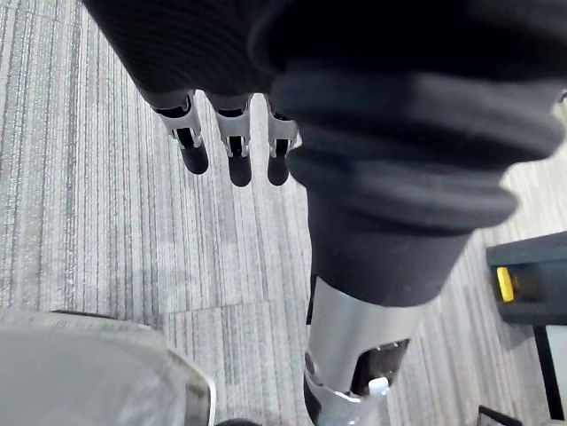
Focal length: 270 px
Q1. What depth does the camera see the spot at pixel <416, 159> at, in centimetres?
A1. roughly 5.4 cm

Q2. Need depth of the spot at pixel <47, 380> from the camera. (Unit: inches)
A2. roughly 10.2 in

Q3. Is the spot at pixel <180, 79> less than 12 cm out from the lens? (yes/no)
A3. yes

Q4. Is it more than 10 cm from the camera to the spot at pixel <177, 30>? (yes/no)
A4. no

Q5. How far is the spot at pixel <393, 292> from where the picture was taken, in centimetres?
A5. roughly 6.8 cm

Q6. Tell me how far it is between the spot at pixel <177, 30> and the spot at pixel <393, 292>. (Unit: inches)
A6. roughly 3.2 in

